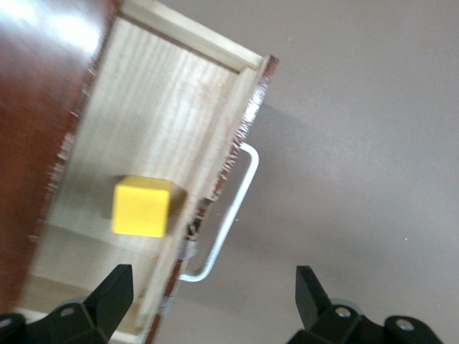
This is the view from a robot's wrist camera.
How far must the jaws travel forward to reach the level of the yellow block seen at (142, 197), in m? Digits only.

0.10

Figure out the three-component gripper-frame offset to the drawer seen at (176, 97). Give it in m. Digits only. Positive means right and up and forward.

-0.05, 0.13, 0.15

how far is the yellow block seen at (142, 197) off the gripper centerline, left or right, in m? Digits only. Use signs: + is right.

-0.07

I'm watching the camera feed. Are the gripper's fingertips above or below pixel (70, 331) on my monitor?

above

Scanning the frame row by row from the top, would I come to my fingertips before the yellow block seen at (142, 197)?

no

